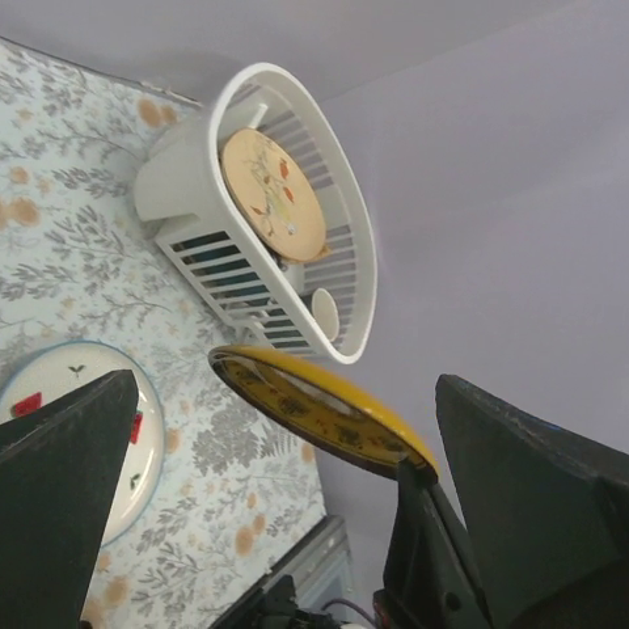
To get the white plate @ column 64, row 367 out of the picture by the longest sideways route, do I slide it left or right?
Right

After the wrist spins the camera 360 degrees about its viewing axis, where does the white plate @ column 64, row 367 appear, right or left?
Left

